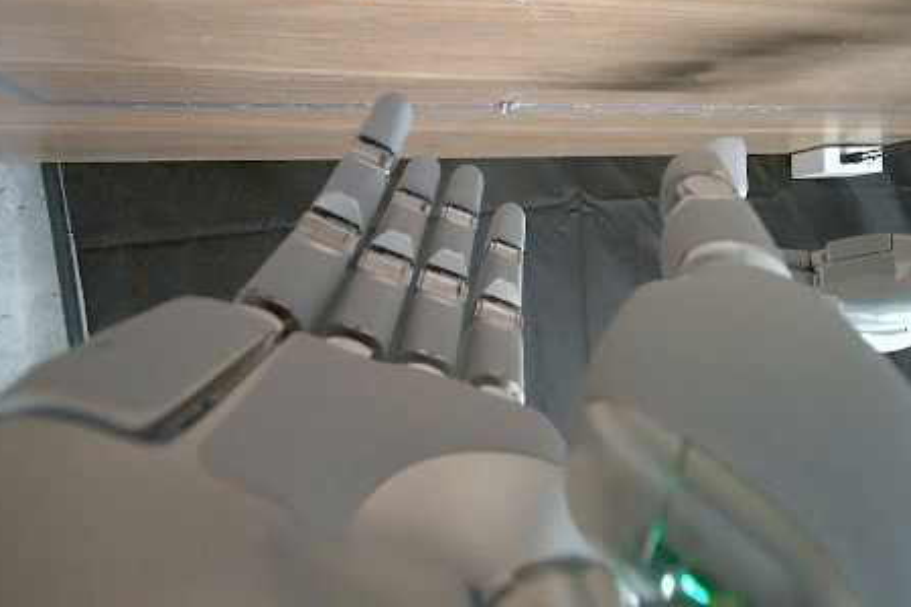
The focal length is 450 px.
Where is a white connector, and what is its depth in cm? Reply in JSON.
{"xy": [818, 163], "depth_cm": 83.8}
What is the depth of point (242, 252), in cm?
67.6
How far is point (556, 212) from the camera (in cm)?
76.9
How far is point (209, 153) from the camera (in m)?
0.591
